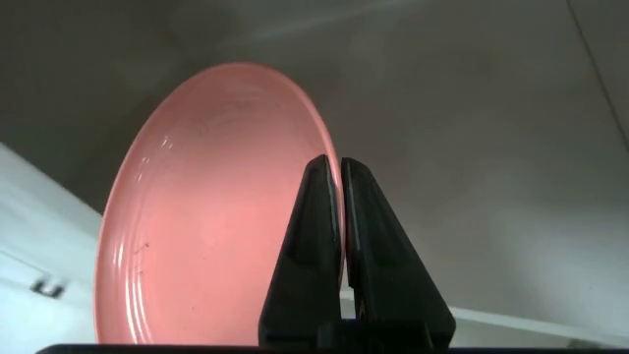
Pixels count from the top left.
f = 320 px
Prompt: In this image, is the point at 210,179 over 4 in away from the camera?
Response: Yep.

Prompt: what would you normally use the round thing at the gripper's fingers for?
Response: it's a plate, normally used for serving or eating food.

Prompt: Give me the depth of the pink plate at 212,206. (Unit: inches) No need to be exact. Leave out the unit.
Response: 7

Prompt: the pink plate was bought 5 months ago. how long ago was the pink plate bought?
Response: 5 months ago

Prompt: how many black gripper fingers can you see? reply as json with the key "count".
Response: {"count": 2}

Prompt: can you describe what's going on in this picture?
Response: a black two-fingered gripper is at the rim of a pink plate, with one finger on either side of the edge. behind it is a plain greyish surface with a thin dark line at the upper right. there's something white with a small dark mark on the left.

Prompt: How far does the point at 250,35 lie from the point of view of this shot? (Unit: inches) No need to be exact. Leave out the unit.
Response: 25

